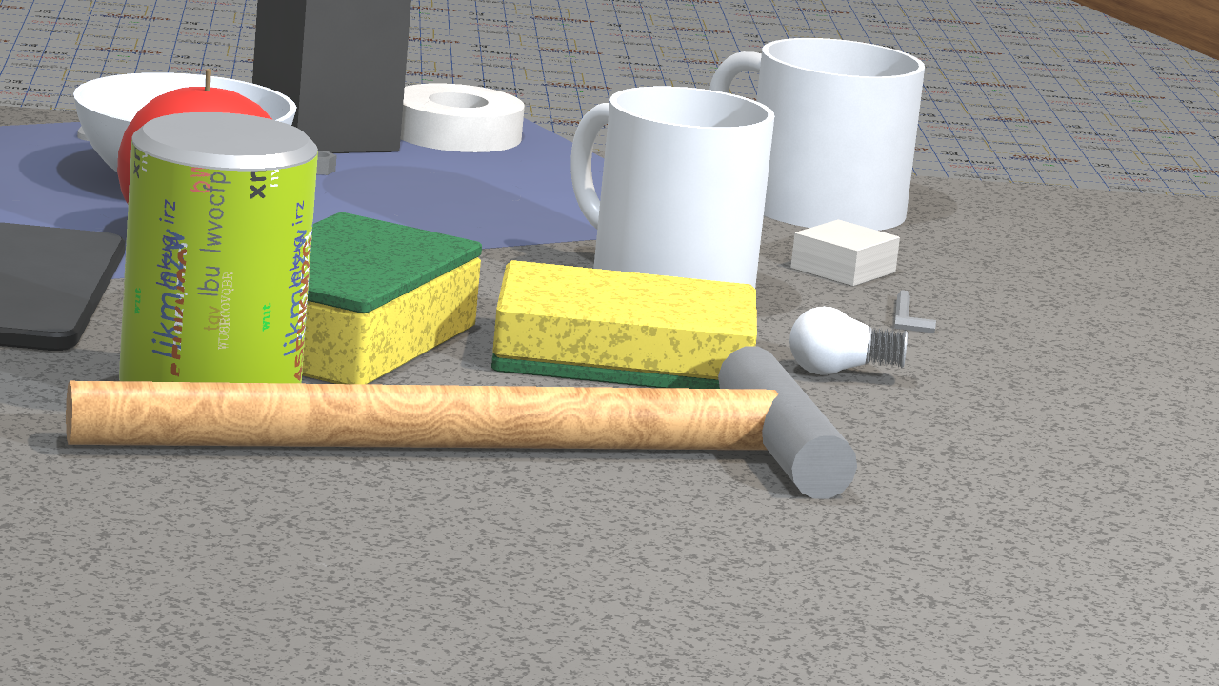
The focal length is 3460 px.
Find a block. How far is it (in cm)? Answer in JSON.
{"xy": [845, 252], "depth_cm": 164.8}
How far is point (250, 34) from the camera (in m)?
4.71
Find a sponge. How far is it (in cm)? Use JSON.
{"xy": [383, 295], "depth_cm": 143.7}
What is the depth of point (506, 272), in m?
1.52
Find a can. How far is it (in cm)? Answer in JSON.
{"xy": [217, 250], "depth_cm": 135.9}
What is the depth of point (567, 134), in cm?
435.5
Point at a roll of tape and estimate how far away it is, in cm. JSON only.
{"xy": [461, 118], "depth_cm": 181.3}
